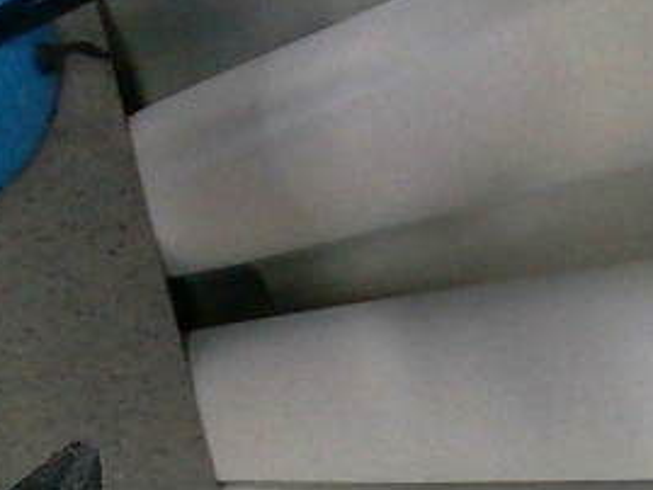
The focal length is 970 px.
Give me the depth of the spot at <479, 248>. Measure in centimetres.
Around 32 centimetres
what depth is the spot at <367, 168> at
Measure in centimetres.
Around 32 centimetres
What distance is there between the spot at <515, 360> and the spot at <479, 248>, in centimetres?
Around 5 centimetres
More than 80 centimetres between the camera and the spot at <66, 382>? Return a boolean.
False
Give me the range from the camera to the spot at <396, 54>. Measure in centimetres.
Around 30 centimetres
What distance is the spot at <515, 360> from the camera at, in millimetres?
Around 285 millimetres
